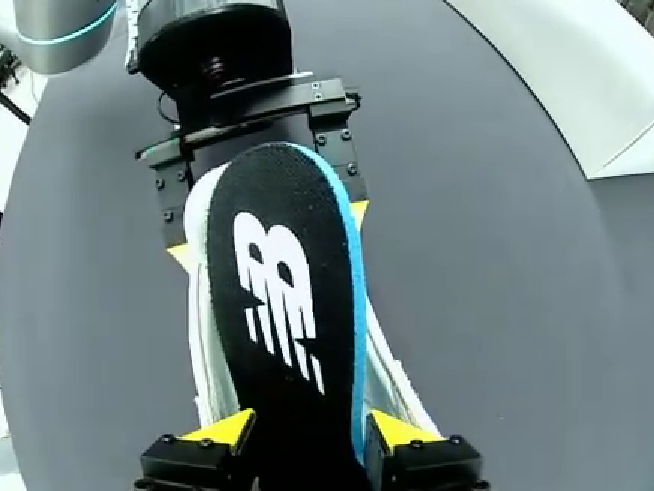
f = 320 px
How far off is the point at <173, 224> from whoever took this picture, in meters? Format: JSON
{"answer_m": 0.163}

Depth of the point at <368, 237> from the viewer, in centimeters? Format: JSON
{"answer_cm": 22.0}

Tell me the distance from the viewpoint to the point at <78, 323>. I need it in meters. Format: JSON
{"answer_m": 0.206}

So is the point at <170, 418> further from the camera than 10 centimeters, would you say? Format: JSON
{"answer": true}

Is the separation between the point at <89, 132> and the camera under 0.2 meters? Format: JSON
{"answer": false}

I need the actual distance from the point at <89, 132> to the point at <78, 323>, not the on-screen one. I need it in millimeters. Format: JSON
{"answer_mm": 231}

